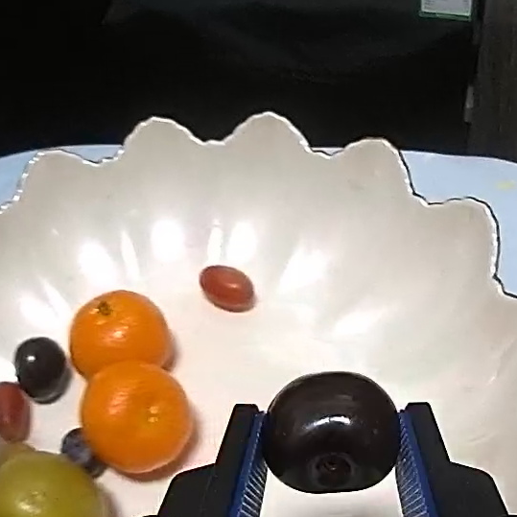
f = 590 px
the scalloped white bowl-the glossy dark plum-like fruit at (329, 429) closer to camera = glossy dark plum-like fruit
width (the glossy dark plum-like fruit at (329, 429)) (cm) = 2.7
est. distance the glossy dark plum-like fruit at (329, 429) to the scalloped white bowl at (371, 277) (cm) = 16.6
